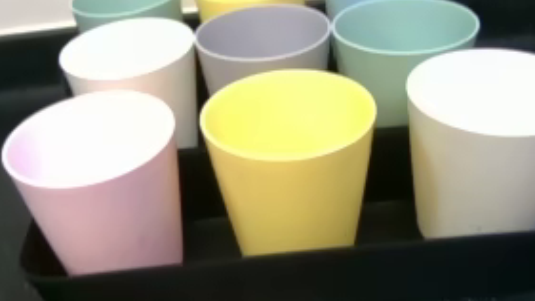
> For someone behind the camera facing the same way, is the white cup at column 497, row 100 on their right-hand side?
Yes.
> Between the green cup at column 393, row 31 and the white cup at column 497, row 100, which would min() with key set to pixel x return, the white cup at column 497, row 100 or the green cup at column 393, row 31?
The green cup.
> To make the green cup at column 393, row 31 bump the yellow cup at column 286, row 119 by a sideways shove, should the shove go rightward or leftward, as the camera sees it?
Leftward.
